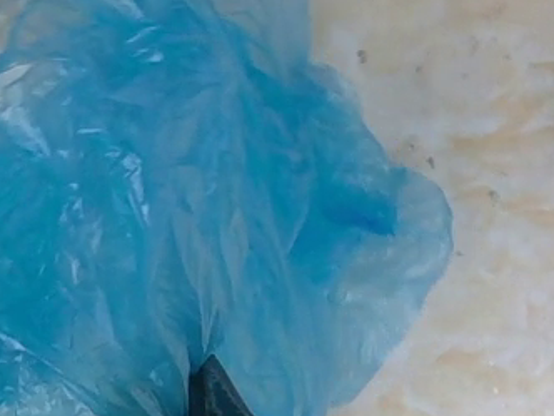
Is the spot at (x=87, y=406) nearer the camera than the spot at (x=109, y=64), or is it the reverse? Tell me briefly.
Looks like the spot at (x=87, y=406).
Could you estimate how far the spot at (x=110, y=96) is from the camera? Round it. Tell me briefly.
I'd say 13 cm.
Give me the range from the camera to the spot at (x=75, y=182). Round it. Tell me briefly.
The camera is 12 cm from the spot at (x=75, y=182).
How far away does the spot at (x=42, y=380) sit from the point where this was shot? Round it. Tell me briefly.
About 10 cm from the camera.
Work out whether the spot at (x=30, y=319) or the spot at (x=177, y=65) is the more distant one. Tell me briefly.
Looks like the spot at (x=177, y=65).
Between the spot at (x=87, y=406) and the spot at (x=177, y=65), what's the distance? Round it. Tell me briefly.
7 cm or so.
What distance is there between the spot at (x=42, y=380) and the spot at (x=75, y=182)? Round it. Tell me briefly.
About 4 cm apart.
